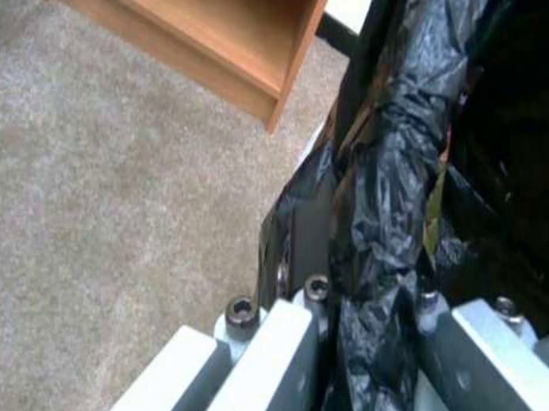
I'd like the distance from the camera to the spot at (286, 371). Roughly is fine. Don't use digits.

Seven centimetres.

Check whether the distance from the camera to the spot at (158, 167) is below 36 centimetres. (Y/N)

N.

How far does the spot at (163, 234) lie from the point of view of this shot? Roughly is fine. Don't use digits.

Fifty centimetres.

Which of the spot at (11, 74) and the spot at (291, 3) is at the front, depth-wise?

The spot at (11, 74).

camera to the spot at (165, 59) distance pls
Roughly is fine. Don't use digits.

Sixty-four centimetres.

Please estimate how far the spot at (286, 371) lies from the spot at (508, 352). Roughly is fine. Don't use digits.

Four centimetres.

